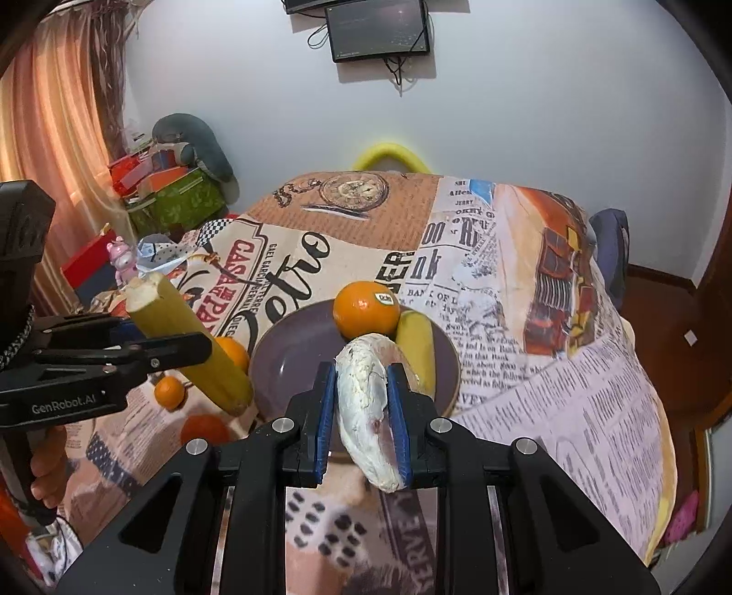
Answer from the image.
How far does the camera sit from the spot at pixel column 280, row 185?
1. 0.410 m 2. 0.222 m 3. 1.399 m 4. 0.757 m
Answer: 3. 1.399 m
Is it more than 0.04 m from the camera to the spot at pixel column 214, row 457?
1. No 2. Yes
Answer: 2. Yes
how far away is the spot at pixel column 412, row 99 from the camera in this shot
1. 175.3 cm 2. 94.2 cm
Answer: 2. 94.2 cm
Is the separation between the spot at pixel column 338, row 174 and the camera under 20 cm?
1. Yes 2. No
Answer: 2. No
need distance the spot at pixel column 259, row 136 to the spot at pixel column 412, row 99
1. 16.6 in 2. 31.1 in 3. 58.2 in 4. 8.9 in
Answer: 2. 31.1 in
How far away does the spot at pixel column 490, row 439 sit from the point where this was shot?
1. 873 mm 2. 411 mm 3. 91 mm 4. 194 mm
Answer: 4. 194 mm
